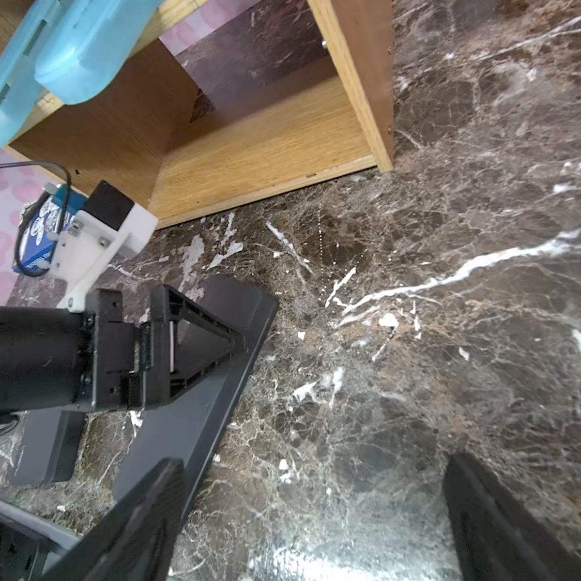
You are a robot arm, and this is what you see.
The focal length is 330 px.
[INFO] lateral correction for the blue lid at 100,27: left
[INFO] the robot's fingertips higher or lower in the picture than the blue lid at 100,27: lower
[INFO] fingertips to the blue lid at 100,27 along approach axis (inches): 5.5
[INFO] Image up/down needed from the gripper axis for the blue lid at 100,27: up
